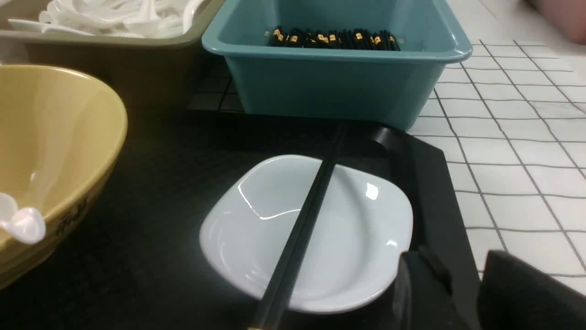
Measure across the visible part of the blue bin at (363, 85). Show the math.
Real span ~ 18.5 cm
Edges: (228, 64), (445, 64)
Span in pixels = 445 - 228 = 217 px
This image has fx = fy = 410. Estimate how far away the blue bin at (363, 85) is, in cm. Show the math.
Distance from the camera = focal length * real span / span in pixels = 410 * 18.5 / 217 = 35.0 cm
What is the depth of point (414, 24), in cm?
52.8
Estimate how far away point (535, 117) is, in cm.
45.0
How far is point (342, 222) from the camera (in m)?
0.310
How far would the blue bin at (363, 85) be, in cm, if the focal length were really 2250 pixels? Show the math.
Distance from the camera = focal length * real span / span in pixels = 2250 * 18.5 / 217 = 191.8 cm
